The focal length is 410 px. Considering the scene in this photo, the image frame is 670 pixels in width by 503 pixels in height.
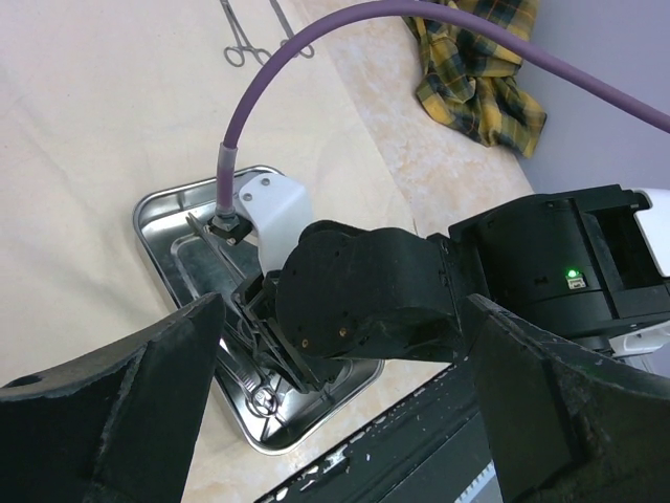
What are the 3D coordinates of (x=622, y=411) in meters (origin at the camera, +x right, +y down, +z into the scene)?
(0.044, 0.025, 0.063)

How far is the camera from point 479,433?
0.482m

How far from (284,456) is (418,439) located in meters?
0.156

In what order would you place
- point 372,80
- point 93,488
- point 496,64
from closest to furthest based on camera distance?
point 93,488
point 372,80
point 496,64

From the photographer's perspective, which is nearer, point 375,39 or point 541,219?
point 541,219

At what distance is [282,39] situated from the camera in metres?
0.562

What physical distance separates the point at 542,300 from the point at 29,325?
1.121 feet

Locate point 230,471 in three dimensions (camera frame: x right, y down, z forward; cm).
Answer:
(-9.0, 18.0, 33.5)

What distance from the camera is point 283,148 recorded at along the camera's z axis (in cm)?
48.9

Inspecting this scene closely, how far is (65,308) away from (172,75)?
0.273 m

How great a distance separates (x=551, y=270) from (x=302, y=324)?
0.113 meters

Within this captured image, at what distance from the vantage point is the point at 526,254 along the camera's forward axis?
0.189 m

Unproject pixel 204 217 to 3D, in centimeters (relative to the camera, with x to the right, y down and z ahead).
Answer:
(-13.4, -3.4, 40.4)

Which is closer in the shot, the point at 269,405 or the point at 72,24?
the point at 269,405

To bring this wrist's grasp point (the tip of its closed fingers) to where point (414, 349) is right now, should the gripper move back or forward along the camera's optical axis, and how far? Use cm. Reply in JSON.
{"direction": "forward", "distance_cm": 5.0}

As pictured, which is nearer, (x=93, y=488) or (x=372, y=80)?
(x=93, y=488)

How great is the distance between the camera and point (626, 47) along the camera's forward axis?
2.210 ft

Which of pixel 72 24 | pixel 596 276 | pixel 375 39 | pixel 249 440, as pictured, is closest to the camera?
pixel 596 276

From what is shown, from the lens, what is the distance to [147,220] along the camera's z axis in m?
0.370

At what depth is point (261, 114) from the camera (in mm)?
491

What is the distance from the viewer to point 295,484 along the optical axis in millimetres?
359

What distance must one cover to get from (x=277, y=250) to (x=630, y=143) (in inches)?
28.63

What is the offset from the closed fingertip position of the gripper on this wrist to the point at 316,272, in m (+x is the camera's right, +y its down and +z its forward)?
(-0.011, -0.010, 0.030)

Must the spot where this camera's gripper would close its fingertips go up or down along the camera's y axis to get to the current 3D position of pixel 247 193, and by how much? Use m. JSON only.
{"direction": "up", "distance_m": 0.057}

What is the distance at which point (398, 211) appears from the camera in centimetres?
55.4

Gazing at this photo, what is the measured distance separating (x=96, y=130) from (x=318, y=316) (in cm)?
33.3

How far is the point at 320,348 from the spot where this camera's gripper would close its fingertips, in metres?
0.030
